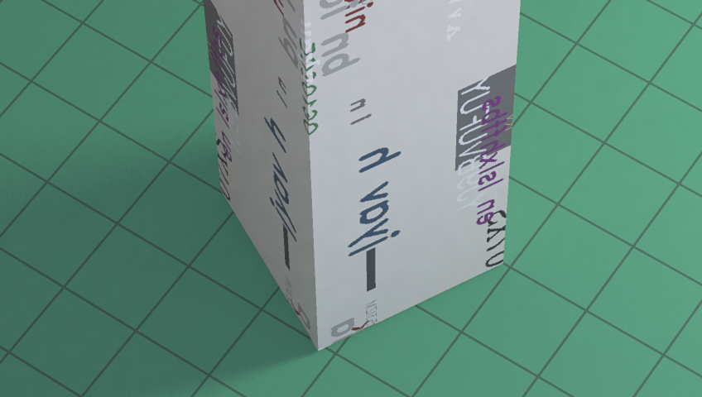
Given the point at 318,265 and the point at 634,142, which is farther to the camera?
the point at 634,142

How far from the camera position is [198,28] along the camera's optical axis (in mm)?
993

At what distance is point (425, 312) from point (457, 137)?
3.55 inches

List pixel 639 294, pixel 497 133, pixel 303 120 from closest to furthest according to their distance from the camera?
pixel 303 120 < pixel 497 133 < pixel 639 294

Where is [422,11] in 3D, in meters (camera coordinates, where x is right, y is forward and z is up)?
(0.020, 0.798, 0.051)

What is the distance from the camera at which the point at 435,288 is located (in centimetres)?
93.3

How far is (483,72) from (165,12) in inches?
7.42

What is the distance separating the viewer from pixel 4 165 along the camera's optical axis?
3.166 ft

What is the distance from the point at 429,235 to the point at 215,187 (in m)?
0.091

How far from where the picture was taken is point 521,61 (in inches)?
38.76

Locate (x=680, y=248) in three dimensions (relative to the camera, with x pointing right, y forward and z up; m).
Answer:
(0.107, 0.945, -0.016)

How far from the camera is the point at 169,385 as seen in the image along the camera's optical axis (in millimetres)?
921

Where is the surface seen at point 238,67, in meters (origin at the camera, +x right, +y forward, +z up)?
(-0.033, 0.862, 0.039)

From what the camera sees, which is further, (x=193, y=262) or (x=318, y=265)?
(x=193, y=262)

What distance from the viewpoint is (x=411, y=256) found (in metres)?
0.907

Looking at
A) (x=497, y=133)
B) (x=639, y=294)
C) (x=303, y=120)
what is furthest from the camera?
(x=639, y=294)

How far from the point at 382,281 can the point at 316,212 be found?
0.204 ft

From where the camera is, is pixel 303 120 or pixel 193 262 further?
pixel 193 262

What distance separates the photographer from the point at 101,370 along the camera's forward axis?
0.924m

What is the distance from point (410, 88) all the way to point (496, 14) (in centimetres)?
3.3

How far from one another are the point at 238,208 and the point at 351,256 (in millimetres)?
70

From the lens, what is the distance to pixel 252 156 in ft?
2.935

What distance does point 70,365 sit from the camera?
0.925 m
